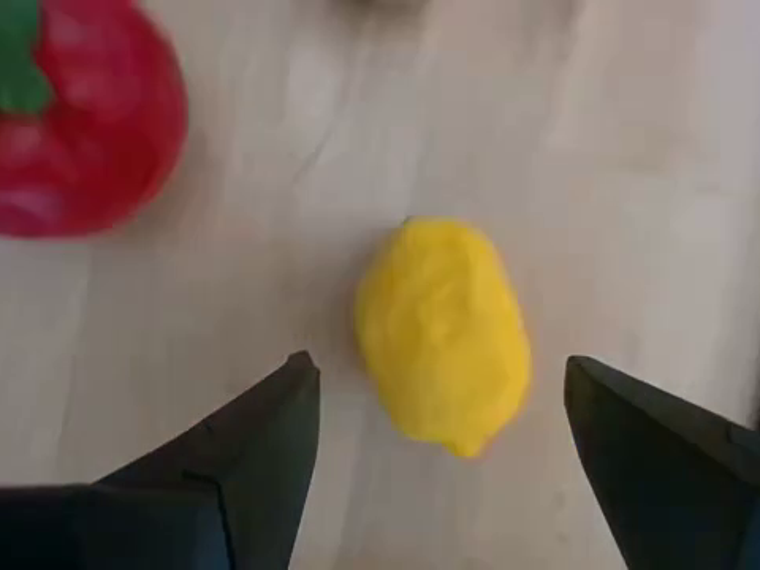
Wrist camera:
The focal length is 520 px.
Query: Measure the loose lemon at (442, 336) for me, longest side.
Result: ~66 mm
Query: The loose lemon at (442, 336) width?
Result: ~46 mm
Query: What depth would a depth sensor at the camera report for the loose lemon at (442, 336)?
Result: ~135 mm
